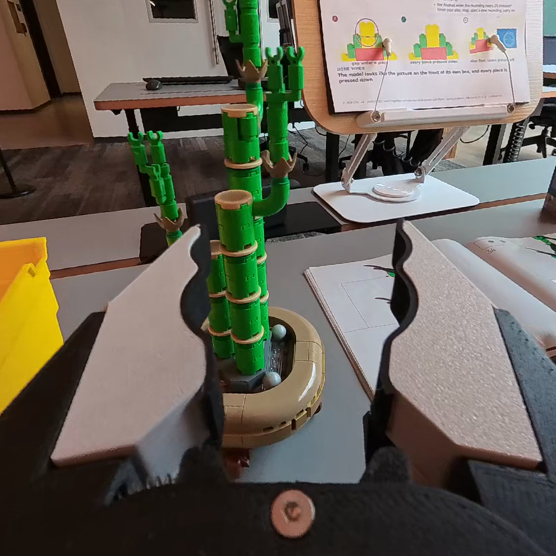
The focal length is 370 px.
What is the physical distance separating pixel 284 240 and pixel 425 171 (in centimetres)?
29.1

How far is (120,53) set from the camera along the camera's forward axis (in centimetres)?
377.6

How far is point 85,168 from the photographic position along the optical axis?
3.335m

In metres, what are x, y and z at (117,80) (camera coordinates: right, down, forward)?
(-1.672, -2.091, 3.897)

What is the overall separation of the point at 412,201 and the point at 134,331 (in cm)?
52.8

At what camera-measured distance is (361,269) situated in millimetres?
392

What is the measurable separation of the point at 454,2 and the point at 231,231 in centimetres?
46.3

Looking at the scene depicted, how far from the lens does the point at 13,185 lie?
109.71 inches

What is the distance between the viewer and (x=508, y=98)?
1.457 ft

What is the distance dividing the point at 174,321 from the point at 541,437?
77 mm

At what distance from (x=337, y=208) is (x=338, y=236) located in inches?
3.29

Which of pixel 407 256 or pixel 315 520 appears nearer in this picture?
pixel 315 520

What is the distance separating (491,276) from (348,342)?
0.179 meters

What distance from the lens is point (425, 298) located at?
0.092 meters

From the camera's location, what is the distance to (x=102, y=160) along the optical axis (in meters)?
3.595

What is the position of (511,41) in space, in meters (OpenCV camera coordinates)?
(0.301, -0.305, 0.436)

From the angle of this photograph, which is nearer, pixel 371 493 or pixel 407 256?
pixel 371 493

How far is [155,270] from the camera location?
108mm

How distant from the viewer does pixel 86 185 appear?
2.925 meters

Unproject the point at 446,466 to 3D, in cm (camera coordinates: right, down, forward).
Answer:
(2.9, 3.2, 6.3)
